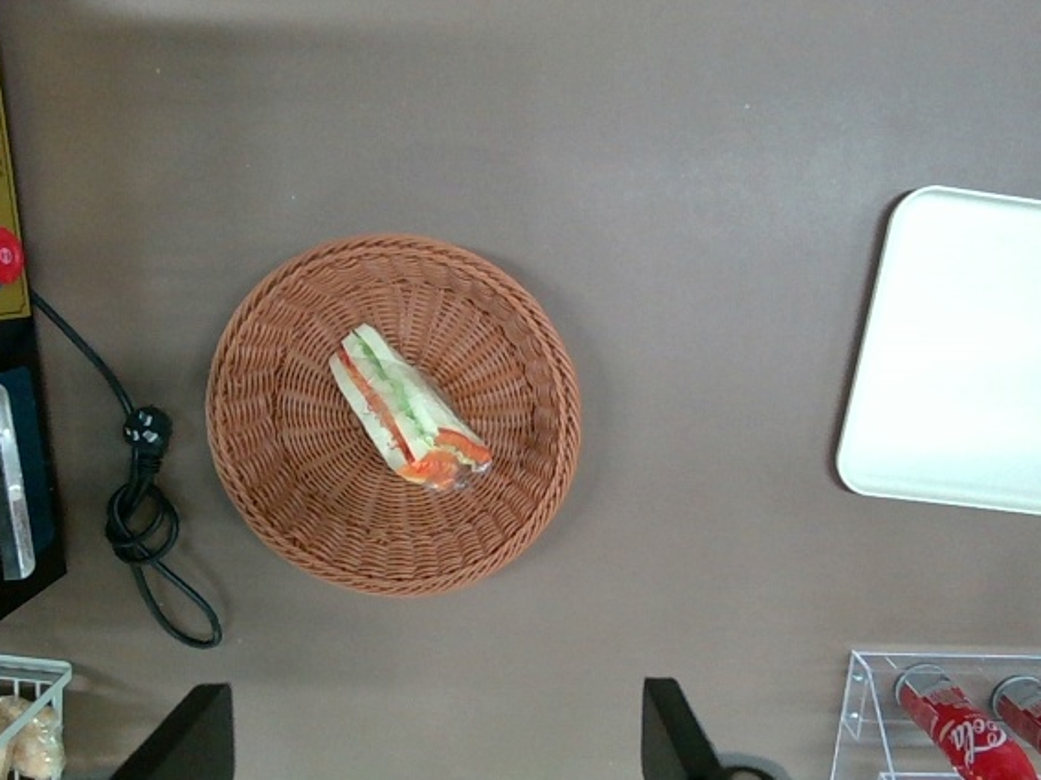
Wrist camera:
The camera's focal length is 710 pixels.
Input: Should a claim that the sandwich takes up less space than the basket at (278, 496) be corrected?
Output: no
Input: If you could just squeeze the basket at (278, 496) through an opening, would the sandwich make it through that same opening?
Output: yes
